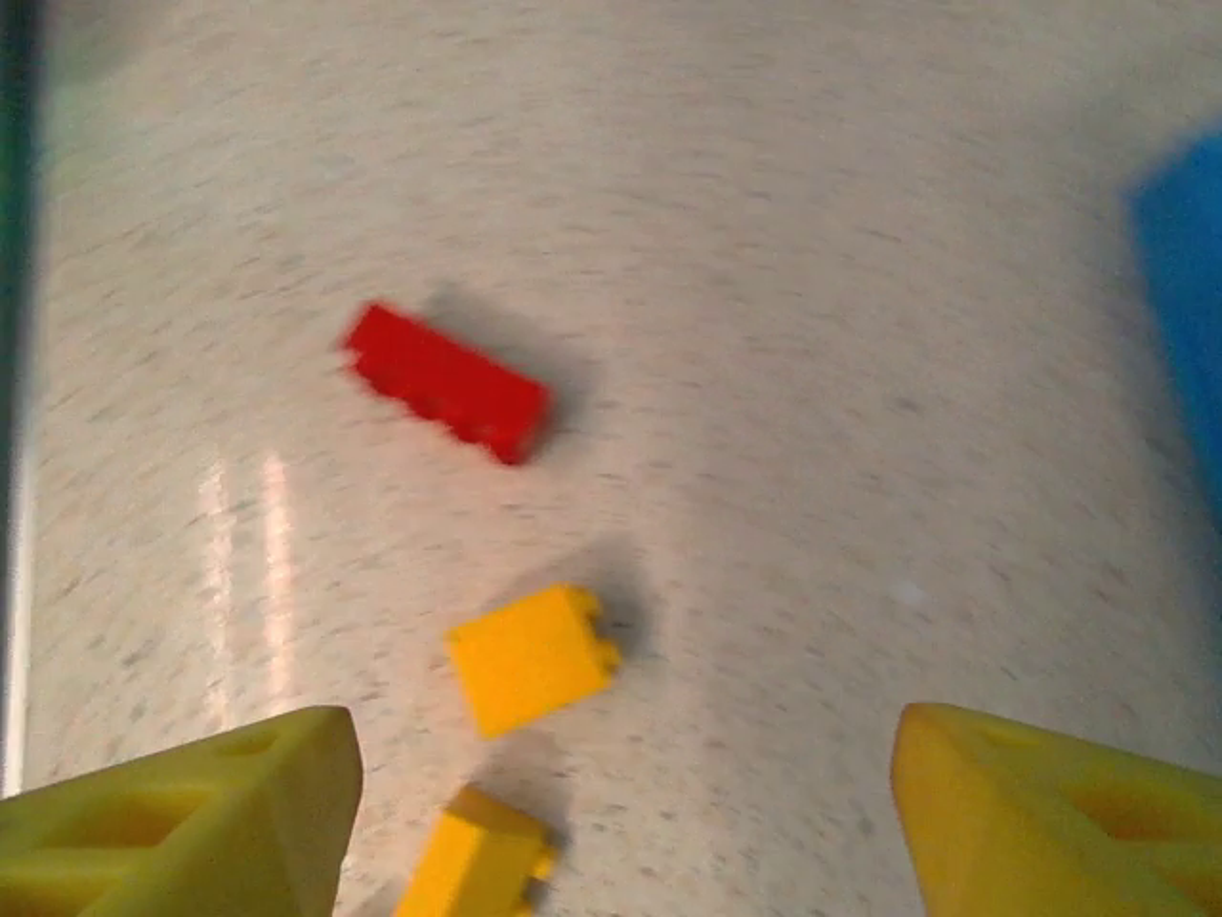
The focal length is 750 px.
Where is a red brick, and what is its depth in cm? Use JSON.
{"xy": [443, 379], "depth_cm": 22.1}
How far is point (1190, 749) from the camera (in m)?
0.235
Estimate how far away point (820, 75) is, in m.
0.283
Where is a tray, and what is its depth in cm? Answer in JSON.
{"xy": [1184, 251], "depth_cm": 22.7}
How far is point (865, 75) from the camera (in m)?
0.283
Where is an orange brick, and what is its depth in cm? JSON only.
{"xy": [531, 660], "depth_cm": 20.5}
